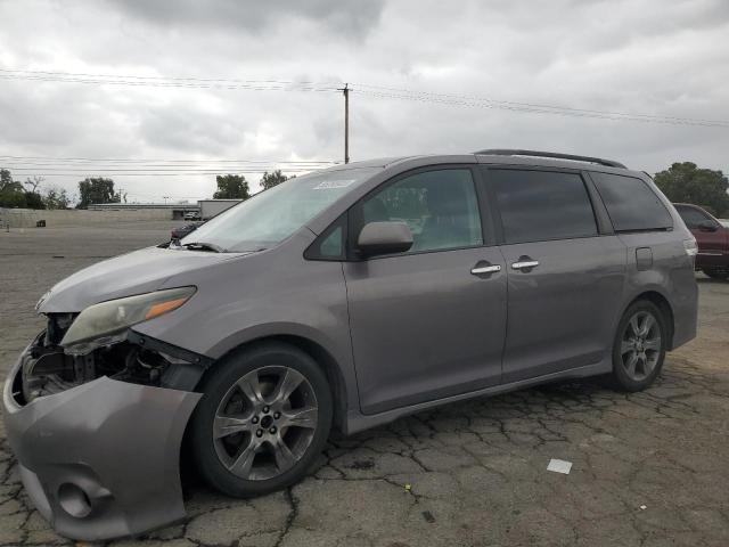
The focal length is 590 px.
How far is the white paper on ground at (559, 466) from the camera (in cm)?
314.5
